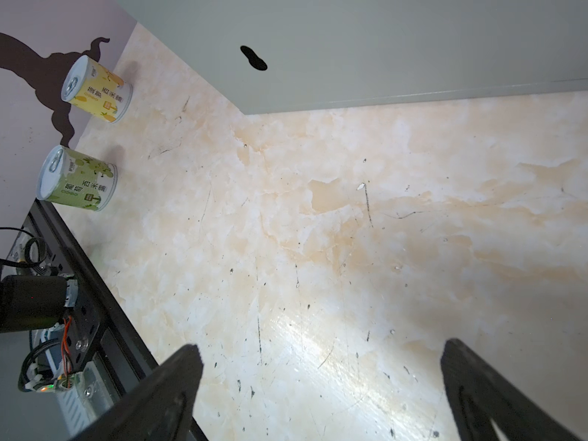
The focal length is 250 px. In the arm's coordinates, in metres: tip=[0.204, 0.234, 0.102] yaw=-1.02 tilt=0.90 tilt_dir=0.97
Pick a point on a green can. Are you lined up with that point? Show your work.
Green can: at (76, 179)
Where the gripper would land if lowered vertically: (377, 330)
Offset right in the image ≈ -0.389 m
Offset up in the image ≈ 0.170 m
Image right, in the arm's axes = (cos(yaw), sin(yaw)) = (cos(-1.02), sin(-1.02)) = (0.523, -0.852)
Image up, in the arm's axes = (-sin(yaw), cos(yaw)) = (0.852, 0.523)
Move = offset right · image right + offset up · image up = -0.389 · (0.523, -0.852) + 0.170 · (0.852, 0.523) = (-0.059, 0.420) m
Target = tip + move = (0.204, 0.234) + (-0.059, 0.420) = (0.145, 0.654) m
Distance to move = √((-0.059)² + 0.420²) = 0.424 m
Lined up (within 0.02 m)? 0.424 ≥ 0.02, so no
